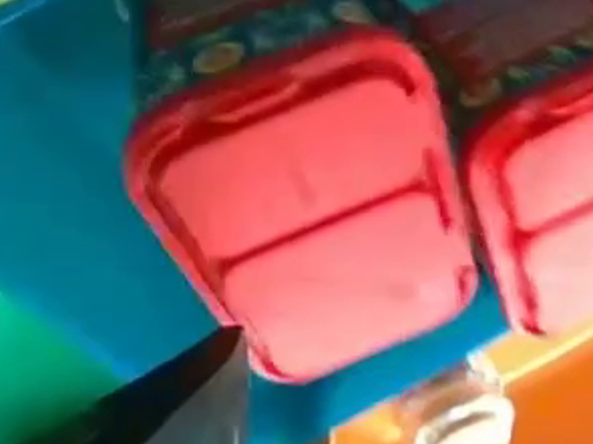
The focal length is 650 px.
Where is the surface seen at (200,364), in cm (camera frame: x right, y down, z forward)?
(-1.3, 1.9, 9.0)

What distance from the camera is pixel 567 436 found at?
272 mm

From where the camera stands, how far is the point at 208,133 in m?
0.098

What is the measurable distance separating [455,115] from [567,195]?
2.6cm

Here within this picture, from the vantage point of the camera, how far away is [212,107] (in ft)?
0.323

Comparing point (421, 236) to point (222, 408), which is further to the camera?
point (421, 236)

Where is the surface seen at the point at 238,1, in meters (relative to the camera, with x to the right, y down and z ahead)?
(-0.010, -0.039, 0.118)

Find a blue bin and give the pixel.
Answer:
(9, 181)

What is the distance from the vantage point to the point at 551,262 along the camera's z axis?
128mm

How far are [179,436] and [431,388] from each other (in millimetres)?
159

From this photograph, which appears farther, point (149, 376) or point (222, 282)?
point (222, 282)

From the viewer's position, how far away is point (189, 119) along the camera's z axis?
0.099 metres

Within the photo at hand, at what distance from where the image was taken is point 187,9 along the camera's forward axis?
0.403 ft

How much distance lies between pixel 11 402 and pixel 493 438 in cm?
16.9

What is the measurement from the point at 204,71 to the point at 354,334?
0.190 feet

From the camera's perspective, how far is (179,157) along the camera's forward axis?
99 millimetres

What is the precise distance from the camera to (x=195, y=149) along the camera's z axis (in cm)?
9.8

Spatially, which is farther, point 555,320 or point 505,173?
point 555,320
